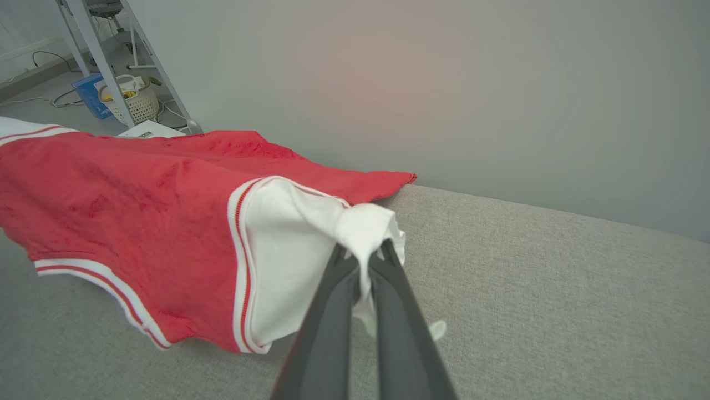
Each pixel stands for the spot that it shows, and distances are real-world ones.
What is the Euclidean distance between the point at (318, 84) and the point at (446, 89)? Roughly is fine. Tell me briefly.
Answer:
Roughly 23 cm.
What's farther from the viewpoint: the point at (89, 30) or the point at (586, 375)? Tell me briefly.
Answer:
Probably the point at (89, 30).
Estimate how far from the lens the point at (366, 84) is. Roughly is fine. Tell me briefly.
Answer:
I'd estimate 47 cm.
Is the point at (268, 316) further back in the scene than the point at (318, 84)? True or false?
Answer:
false
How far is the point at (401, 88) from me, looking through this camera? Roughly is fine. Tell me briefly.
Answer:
44 cm from the camera.
